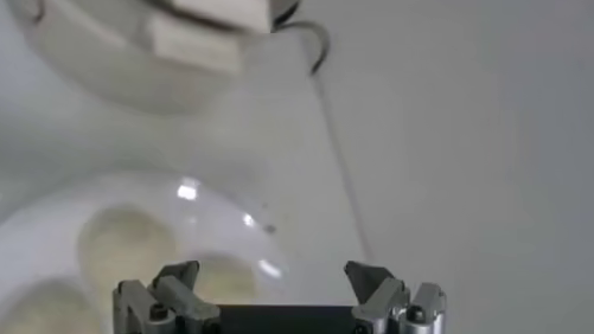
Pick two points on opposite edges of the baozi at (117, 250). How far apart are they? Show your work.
True span ≈ 8.2 cm
Edge pixels: (83, 277), (157, 220)
Span in pixels = sqrt((157 - 83)^2 + (277 - 220)^2) = 93 px
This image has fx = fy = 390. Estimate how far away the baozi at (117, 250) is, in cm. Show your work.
Distance = focal length * true span / span in pixels = 390 * 8.2 / 93 = 34.4 cm
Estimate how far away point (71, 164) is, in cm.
36.8
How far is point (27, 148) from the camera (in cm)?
35.3
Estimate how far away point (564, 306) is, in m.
0.370
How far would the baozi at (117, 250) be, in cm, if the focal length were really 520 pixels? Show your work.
Distance = focal length * true span / span in pixels = 520 * 8.2 / 93 = 45.8 cm
